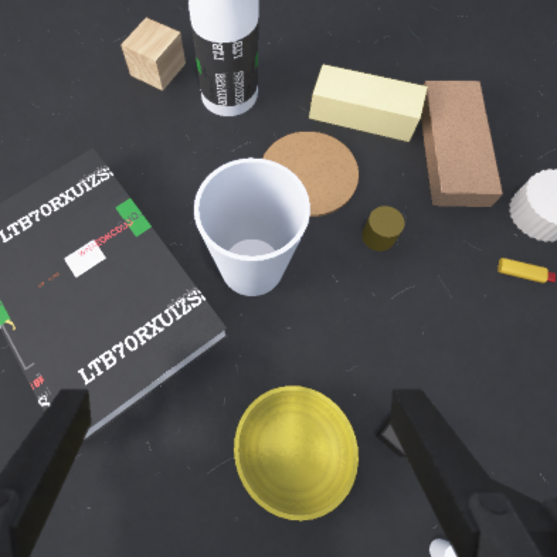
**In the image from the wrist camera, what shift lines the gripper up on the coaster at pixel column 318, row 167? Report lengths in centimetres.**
7.6 to the right, 3.1 up

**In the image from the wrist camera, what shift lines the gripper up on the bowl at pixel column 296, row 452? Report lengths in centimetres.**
4.5 to the right, 15.9 down

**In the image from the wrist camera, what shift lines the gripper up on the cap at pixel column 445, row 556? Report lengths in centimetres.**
13.1 to the right, 18.7 down

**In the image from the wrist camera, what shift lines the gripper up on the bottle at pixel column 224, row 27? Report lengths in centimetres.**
1.1 to the left, 14.7 up

